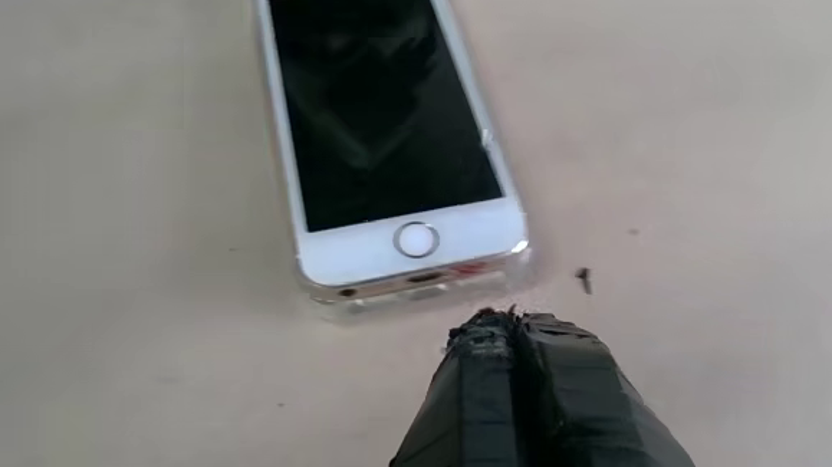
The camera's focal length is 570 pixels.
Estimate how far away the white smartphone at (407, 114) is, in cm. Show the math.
Physical span ≈ 6.1 cm
Endpoints: (277, 136), (482, 102)
Apparent span = √((482 − 277)² + (136 − 102)²) = 208 px
Depth = focal length × physical span / apparent span = 570 × 6.1 / 208 = 16.7 cm
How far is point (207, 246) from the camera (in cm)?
15.6
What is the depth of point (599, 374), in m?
0.072
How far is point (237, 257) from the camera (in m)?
0.154
